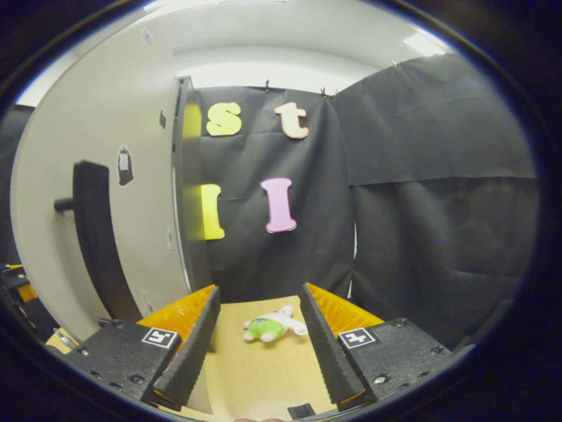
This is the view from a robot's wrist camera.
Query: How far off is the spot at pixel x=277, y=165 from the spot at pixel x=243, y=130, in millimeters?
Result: 372 mm.
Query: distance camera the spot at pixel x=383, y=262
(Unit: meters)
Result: 0.999 m.
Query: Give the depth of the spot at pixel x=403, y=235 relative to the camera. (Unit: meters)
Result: 0.884 m.
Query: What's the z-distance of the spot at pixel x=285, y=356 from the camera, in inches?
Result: 17.3 in.
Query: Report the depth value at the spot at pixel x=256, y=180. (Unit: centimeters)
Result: 111.3 cm.
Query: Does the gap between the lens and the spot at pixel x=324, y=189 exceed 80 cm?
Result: Yes.
